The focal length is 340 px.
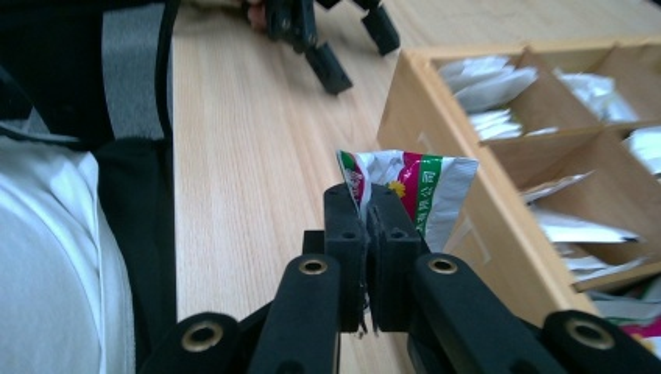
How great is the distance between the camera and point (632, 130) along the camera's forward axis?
17.4 centimetres

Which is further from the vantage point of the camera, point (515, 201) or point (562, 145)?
point (562, 145)

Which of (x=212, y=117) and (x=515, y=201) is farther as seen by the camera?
(x=212, y=117)

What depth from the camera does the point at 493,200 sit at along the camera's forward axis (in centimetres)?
13.9

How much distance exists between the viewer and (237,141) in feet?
0.800

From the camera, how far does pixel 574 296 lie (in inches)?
4.56

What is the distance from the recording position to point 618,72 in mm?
222

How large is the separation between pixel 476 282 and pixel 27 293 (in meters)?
0.206

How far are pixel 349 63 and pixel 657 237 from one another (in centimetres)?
24.7

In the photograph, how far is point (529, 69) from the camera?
19.8 cm

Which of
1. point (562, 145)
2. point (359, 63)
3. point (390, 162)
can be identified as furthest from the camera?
point (359, 63)

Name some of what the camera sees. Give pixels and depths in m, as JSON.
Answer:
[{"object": "sachet", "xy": [424, 190], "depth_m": 0.113}]

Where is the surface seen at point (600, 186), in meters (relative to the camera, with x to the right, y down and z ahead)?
(0.139, 0.000, 0.173)

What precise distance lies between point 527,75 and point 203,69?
0.801ft

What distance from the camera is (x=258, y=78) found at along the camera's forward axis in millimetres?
287

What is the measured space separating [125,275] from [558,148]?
0.254 meters

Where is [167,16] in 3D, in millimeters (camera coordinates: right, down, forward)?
(-149, -157, 309)

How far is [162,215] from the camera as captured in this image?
0.818 ft
